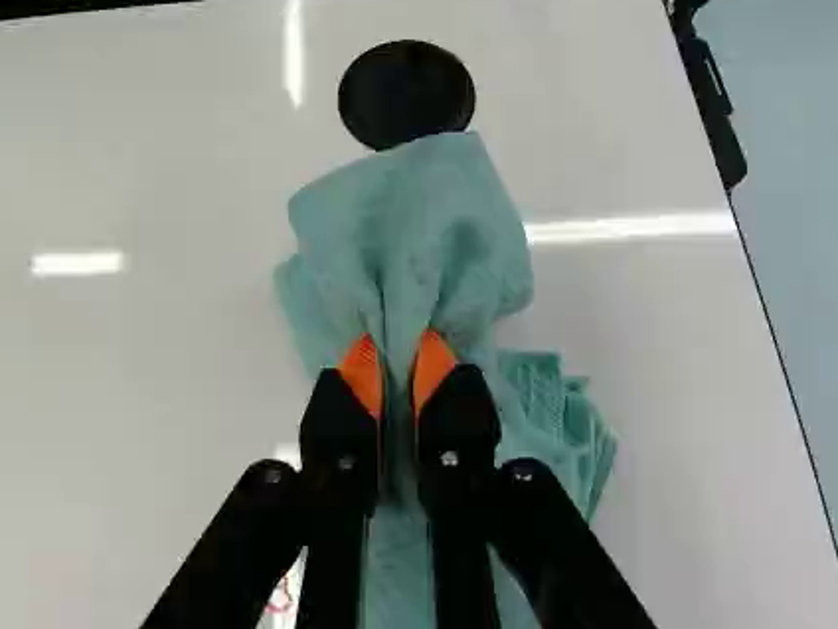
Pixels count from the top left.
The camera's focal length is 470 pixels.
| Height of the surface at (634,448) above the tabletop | 0.0 cm |
